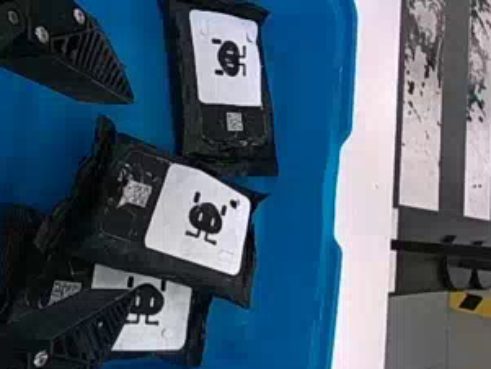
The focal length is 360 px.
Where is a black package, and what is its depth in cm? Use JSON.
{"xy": [152, 219], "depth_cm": 20.7}
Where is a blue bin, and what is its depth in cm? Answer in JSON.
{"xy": [30, 126], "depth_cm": 20.8}
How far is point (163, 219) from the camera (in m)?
0.210
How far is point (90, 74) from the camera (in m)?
0.136
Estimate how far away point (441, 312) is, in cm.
201.6
